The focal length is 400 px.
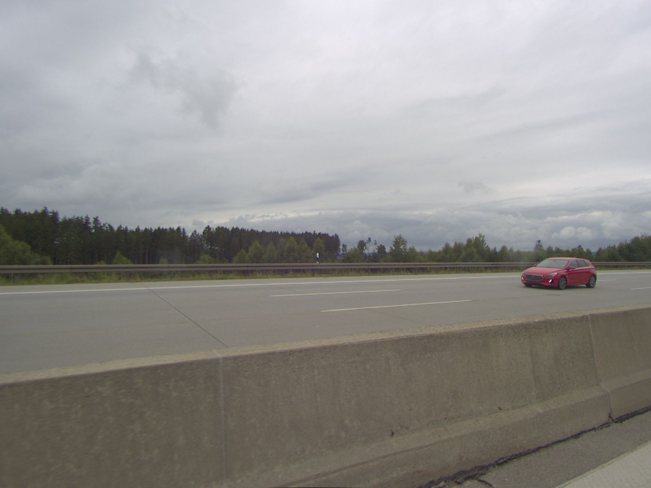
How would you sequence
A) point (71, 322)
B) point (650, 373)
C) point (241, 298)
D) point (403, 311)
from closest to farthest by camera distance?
point (650, 373)
point (71, 322)
point (403, 311)
point (241, 298)

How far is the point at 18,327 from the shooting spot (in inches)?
312

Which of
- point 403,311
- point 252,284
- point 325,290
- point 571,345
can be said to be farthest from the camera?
point 252,284

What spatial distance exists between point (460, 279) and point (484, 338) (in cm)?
1919

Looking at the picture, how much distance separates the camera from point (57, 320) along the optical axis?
8.72 m

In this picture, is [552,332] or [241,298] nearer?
[552,332]

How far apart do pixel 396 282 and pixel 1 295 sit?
14900 mm

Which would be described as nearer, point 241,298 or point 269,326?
point 269,326

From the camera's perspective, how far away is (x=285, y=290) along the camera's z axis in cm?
1481

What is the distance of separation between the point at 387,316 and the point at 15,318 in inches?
339

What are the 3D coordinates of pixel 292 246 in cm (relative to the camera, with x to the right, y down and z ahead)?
(-661, 50, 7962)

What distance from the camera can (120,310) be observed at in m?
10.1

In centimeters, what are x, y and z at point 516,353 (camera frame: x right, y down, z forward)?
(152, 84, 323)

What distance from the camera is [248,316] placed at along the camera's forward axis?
9.57m

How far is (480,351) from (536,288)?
54.4ft

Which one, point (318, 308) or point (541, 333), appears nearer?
point (541, 333)

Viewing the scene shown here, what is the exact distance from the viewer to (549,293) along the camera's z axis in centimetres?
1605

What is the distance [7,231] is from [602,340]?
56.6 meters

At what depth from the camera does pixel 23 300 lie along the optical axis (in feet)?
36.6

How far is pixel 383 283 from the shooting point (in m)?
18.5

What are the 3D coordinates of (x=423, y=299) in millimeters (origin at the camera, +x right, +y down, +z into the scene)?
(3255, 1787, 13358)

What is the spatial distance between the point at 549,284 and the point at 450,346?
19990 millimetres

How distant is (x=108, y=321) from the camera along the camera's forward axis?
8599 millimetres
